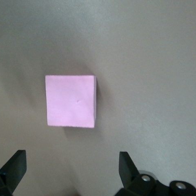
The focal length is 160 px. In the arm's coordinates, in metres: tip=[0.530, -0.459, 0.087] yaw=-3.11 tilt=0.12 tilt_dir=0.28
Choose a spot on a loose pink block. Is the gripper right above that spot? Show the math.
Loose pink block: at (70, 101)
Where the gripper would land: (83, 131)
Gap right in the picture ≈ -0.007 m
Gap up in the picture ≈ 0.056 m
Picture right, in the arm's axes = (cos(yaw), sin(yaw)) = (cos(-3.11), sin(-3.11)) = (-1.000, -0.032)
Picture up, in the arm's axes = (-sin(yaw), cos(yaw)) = (0.032, -1.000)
Move = gap right × picture right + gap up × picture up = -0.007 × (-1.000, -0.032) + 0.056 × (0.032, -1.000) = (0.009, -0.056) m
Goal = tip + move = (0.530, -0.459) + (0.009, -0.056) = (0.539, -0.515) m
Length of the move = √(0.009² + (-0.056)²) = 0.057 m
Lined up (within 0.02 m)? 0.057 ≥ 0.02, so no
